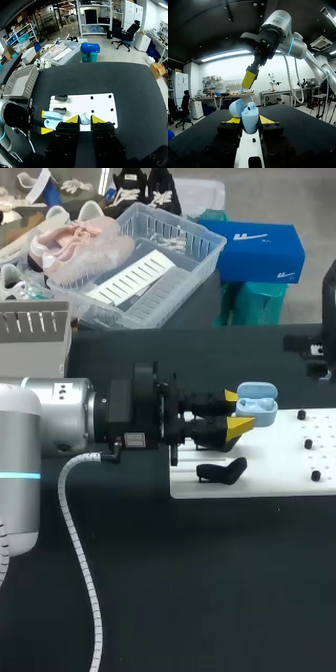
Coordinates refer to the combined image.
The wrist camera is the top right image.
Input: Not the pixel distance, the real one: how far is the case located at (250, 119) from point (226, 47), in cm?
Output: 339.6 cm
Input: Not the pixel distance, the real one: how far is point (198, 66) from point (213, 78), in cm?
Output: 137.2 cm
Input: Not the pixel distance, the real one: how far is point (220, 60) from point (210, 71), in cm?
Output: 74.9 cm
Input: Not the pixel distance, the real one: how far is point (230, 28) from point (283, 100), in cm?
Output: 378.2 cm
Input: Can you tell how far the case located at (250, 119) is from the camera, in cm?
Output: 8.5 cm
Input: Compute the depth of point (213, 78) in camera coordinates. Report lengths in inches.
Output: 123.8 in
